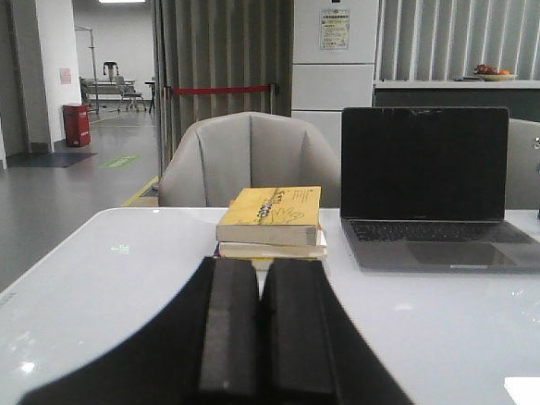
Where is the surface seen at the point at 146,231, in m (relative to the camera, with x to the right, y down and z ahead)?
(-0.219, 0.052, 0.805)

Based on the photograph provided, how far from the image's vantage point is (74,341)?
0.485m

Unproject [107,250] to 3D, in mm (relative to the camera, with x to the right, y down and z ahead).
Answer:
(-259, 76, 726)

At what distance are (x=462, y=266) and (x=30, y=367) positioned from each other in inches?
21.64

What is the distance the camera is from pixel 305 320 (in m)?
0.090

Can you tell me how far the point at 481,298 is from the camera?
582mm

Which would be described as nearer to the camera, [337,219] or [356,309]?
[356,309]

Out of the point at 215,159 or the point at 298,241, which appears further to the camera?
the point at 215,159

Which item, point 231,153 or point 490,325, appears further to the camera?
point 231,153

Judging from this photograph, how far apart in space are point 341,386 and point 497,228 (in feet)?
2.686

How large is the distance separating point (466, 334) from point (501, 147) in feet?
1.492

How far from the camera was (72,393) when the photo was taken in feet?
0.217

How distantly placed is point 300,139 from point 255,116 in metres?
0.153

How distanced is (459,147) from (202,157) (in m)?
0.615

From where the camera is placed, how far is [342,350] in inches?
3.24

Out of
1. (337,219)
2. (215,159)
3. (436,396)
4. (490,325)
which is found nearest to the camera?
(436,396)

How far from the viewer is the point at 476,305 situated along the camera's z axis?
0.564m

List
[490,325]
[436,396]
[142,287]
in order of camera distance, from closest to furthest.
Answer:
[436,396], [490,325], [142,287]

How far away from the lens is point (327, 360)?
0.260ft

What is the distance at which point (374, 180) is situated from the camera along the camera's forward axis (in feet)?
2.753

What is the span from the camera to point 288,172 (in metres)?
1.189

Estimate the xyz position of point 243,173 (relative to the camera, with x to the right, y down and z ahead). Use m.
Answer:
(-0.071, -0.079, 1.218)

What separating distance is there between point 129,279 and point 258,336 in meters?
0.575
